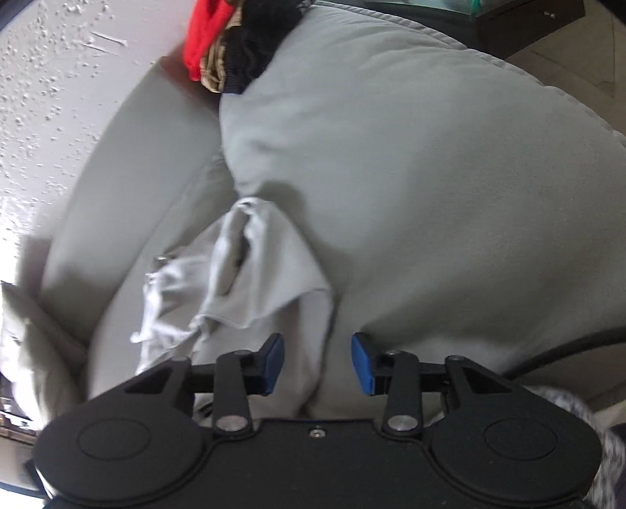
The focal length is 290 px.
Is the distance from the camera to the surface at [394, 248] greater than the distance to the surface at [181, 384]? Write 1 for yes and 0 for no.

1

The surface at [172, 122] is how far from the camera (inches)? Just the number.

18.8

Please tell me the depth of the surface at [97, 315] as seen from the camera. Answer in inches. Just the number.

27.9

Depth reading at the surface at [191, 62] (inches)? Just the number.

14.6

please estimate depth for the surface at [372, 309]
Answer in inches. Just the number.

5.9

